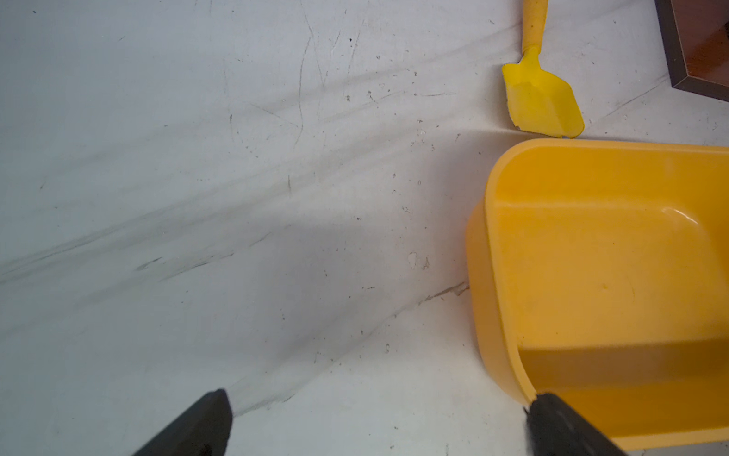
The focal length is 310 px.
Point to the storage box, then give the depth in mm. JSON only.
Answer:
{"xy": [620, 267], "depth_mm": 238}

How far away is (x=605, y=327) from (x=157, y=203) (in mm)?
340

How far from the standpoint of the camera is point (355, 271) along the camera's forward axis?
226 mm

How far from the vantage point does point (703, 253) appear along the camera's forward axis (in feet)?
0.816

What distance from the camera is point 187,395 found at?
19.5cm

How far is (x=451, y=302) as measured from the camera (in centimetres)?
22.4

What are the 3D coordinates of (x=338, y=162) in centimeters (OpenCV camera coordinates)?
(-2.0, -4.9, 25.4)

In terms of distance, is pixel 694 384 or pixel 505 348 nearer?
pixel 505 348

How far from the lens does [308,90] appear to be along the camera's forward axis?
0.899 feet

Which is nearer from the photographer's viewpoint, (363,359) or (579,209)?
(363,359)

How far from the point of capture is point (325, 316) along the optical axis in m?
0.215

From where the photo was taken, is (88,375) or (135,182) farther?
(135,182)

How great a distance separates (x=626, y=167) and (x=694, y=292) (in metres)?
0.123

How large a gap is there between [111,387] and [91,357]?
0.86 inches

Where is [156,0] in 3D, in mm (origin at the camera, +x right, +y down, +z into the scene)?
(-182, -188, 293)

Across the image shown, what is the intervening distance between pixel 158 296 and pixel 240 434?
98mm

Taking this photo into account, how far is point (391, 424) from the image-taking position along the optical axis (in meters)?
0.196

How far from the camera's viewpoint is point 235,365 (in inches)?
7.95
